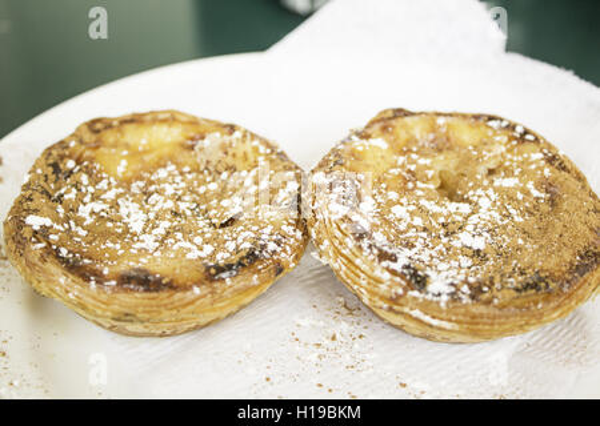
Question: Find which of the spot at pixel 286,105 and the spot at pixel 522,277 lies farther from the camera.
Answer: spot at pixel 286,105

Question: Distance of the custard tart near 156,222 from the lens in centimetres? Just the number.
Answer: 24.6

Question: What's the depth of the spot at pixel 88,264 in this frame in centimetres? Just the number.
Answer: 23.0

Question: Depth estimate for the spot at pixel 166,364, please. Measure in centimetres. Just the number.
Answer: 23.7

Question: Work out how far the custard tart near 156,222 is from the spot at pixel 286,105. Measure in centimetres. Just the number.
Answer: 8.0

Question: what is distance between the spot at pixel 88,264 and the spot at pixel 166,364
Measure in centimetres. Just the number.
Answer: 3.2

